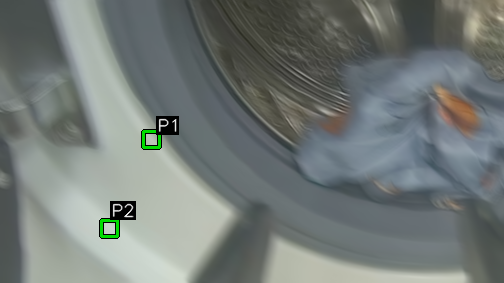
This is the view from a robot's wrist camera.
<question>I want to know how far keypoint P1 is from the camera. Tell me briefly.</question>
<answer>Estimated at 11.1 in.</answer>
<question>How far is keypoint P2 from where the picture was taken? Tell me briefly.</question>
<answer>12.4 in.</answer>
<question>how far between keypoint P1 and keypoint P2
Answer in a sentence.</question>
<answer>My estimate is 2.8 in.</answer>
